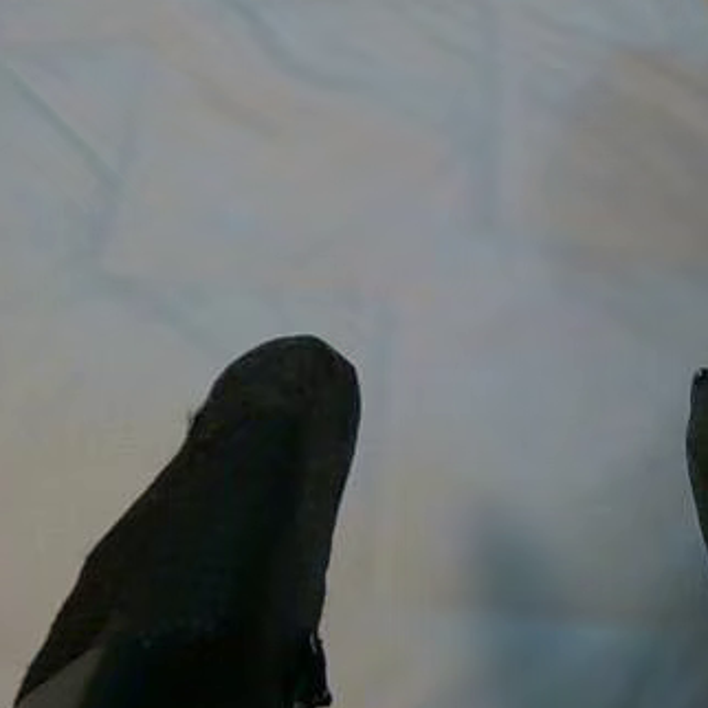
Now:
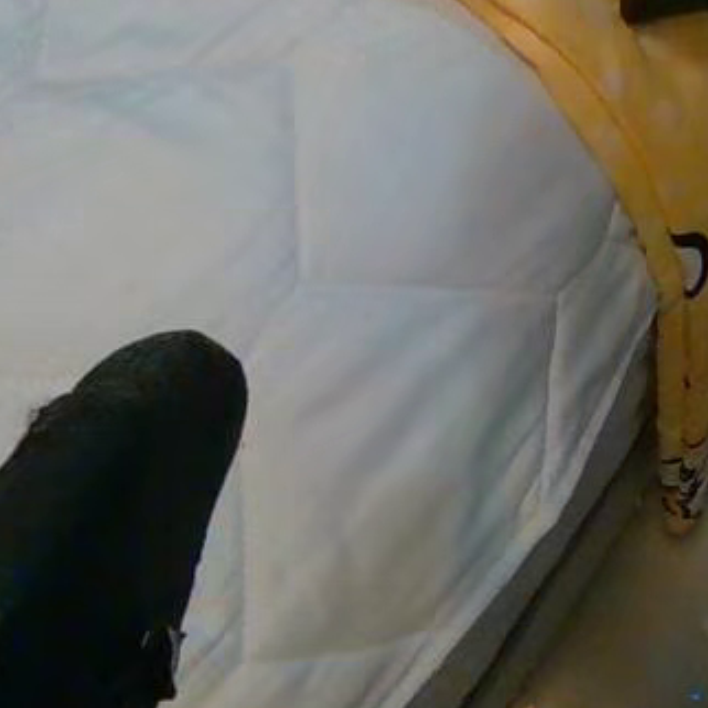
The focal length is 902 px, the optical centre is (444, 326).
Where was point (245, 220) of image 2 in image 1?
hidden
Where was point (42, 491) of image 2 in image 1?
on the gripper
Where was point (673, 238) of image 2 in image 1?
out of view
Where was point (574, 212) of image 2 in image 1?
out of view
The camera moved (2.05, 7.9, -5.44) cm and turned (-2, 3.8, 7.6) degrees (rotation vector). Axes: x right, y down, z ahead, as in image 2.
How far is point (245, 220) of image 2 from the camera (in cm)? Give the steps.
Match in image 1: hidden, so can't triangulate
Estimated depth ≈ 29.9 cm
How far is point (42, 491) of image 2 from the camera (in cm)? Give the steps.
Match in image 1: it moves with the camera, so can't triangulate
Estimated depth ≈ 6.9 cm
